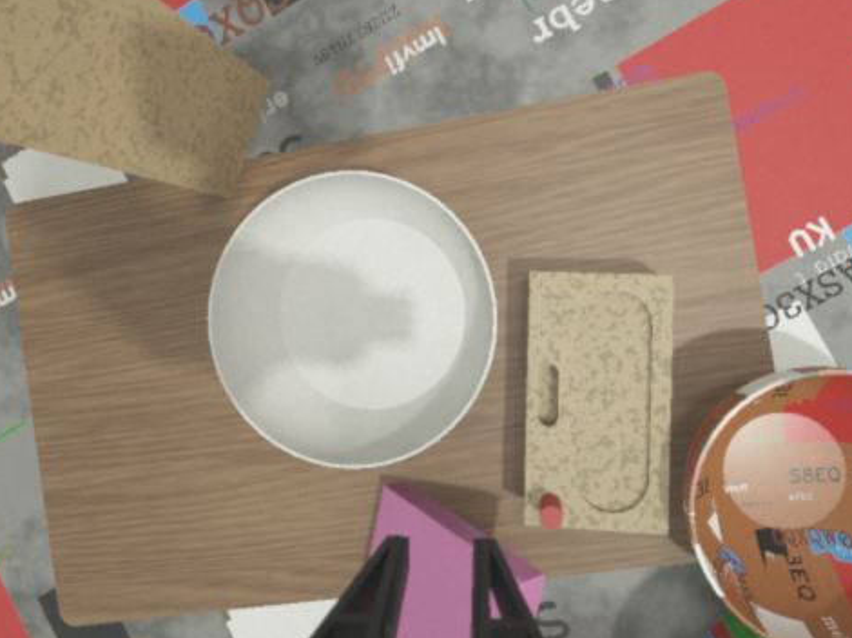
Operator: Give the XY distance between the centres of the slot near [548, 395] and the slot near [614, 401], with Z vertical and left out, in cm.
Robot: 2.7
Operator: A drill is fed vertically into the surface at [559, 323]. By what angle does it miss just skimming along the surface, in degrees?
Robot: 90
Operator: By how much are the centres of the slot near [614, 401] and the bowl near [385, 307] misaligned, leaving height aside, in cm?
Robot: 11.5
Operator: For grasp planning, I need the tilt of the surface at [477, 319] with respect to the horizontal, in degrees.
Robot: 56
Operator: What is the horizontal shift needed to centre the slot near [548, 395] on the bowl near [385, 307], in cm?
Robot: 8.9
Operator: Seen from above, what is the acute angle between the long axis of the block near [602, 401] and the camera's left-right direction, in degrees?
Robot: 89
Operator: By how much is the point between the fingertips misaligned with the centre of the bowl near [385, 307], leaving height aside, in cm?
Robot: 7.0
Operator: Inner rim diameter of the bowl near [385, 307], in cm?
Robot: 12.1
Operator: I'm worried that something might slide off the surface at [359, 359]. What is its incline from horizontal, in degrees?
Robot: 0
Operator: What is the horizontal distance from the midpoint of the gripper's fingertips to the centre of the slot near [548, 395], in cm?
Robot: 2.6
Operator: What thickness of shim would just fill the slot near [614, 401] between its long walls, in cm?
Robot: 3.0
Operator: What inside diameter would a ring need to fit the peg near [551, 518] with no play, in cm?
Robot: 0.9
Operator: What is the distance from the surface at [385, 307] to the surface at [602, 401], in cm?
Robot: 10.7
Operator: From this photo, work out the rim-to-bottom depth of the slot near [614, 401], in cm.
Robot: 0.3
